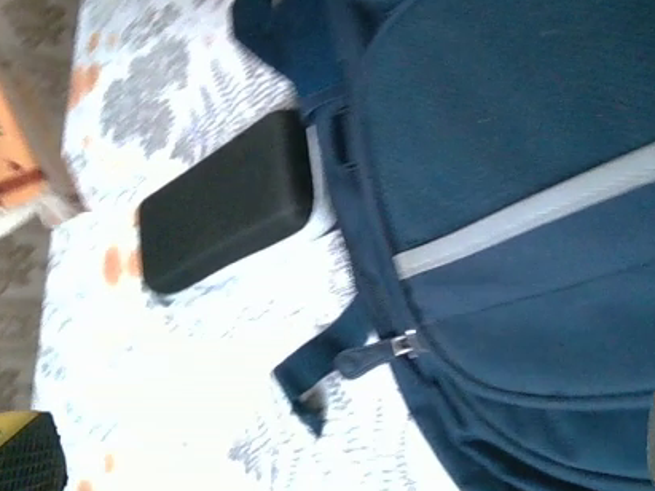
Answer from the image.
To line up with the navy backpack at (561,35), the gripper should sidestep right.
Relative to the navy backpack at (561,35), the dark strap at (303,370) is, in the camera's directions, 3.6 inches to the left, 5.6 inches down and 5.5 inches forward.
